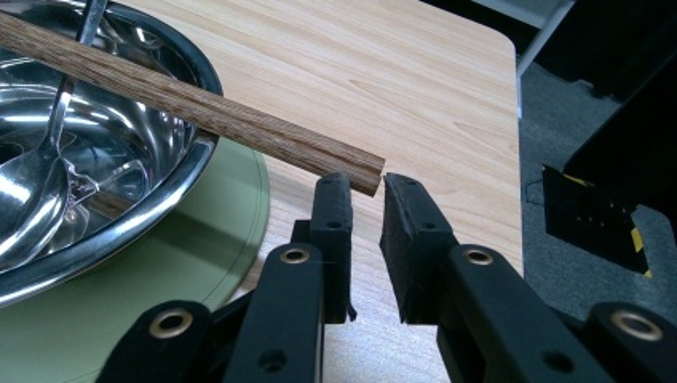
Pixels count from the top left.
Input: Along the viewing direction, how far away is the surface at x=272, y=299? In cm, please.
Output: Depth: 6.0 cm.
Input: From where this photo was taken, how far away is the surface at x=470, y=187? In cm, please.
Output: That's 20.0 cm.
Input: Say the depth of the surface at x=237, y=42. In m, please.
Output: That's 0.235 m.
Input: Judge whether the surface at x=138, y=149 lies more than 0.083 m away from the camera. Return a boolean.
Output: true
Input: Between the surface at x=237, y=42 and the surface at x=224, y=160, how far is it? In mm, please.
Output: About 112 mm, straight-line.
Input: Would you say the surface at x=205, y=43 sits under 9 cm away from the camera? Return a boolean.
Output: false
